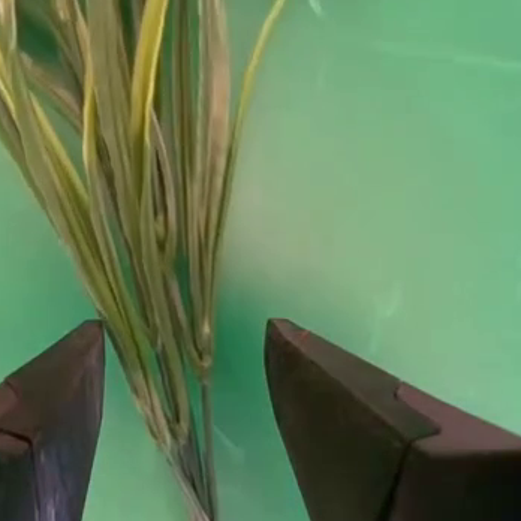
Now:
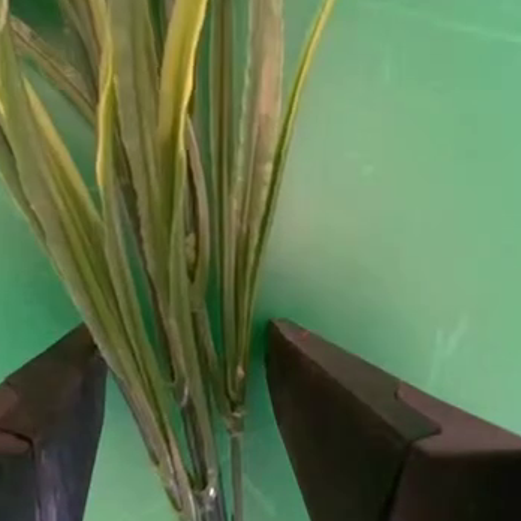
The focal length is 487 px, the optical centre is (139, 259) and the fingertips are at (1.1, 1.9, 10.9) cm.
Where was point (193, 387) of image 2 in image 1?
[166, 338]
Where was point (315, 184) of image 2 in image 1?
[268, 182]
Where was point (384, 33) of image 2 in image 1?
[322, 57]
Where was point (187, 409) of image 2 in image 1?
[162, 356]
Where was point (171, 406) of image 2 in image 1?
[148, 350]
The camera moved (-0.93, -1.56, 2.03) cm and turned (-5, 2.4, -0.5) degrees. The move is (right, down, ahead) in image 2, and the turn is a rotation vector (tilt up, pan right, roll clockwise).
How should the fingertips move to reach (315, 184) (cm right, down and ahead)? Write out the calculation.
Match in image 1: (268, 182)
Lens distortion: small
Without the rotation = (268, 182) rotated by (5, -2.4, 0.5) degrees = (249, 140)
Disparity in x = 249 - 315 = -66 px
Pixels from centre = 249 - 139 = 110 px
Depth = (focal length · move right - pixels from centre · move ahead) / disparity = (487 · (-0.93) - 110 · 2.03) / (-66) = (-452.91 - 223.3) / (-66) = -676.21 / (-66) = 10.2 cm
Right of the camera = (x - centre x) · depth / focal length = (315 - 139) · 10.2 / 487 = 3.7 cm
Down from the camera = (y - centre y) · depth / focal length = (184 - 259) · 10.2 / 487 = -1.6 cm
From the fingertips = (right, down, depth) - fingertips = (3.7, -1.6, 10.2) - (1.1, 1.9, 10.9) = (2.6, -3.5, -0.7) cm
If I closed now, would that point be between the fingertips? no
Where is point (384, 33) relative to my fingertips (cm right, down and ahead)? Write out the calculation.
Match in image 1: (322, 57)
Lens distortion: small
Without the rotation = (322, 57) rotated by (5, -2.4, 0.5) degrees = (308, 10)
Disparity in x = 308 - 384 = -76 px
Pixels from centre = 308 - 139 = 169 px
Depth = (focal length · move right - pixels from centre · move ahead) / disparity = (487 · (-0.93) - 169 · 2.03) / (-76) = (-452.91 - 343.07) / (-76) = -795.98 / (-76) = 10.5 cm
Right of the camera = (x - centre x) · depth / focal length = (384 - 139) · 10.5 / 487 = 5.3 cm
Down from the camera = (y - centre y) · depth / focal length = (33 - 259) · 10.5 / 487 = -4.9 cm
From the fingertips = (right, down, depth) - fingertips = (5.3, -4.9, 10.5) - (1.1, 1.9, 10.9) = (4.2, -6.8, -0.4) cm
If I closed now, would that point be between the fingertips? no
